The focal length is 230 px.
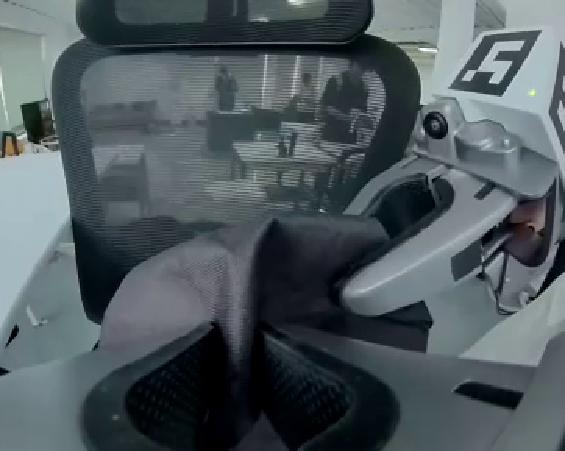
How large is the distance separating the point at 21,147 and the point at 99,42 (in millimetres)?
4187

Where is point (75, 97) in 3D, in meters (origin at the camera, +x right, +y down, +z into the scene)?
(-0.288, -0.185, 0.226)

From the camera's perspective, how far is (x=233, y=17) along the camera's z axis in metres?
0.213

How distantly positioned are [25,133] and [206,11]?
16.180ft

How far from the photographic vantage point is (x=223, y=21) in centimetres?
21.4

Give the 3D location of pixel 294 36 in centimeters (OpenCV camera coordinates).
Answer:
(2.3, -21.3, 22.6)

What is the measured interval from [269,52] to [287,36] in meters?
0.033

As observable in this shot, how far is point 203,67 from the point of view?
0.251 meters

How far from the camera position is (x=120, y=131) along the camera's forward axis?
0.864ft

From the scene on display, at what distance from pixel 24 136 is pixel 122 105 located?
15.340ft

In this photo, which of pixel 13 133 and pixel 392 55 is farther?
pixel 13 133

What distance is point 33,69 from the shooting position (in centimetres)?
223.0

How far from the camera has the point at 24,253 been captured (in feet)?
0.572

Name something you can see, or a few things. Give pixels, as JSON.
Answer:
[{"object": "dark fabric bag", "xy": [244, 280]}]

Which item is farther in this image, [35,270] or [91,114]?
[91,114]

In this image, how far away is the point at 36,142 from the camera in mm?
2350

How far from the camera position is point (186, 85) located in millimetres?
257

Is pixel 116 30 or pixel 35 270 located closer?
pixel 35 270
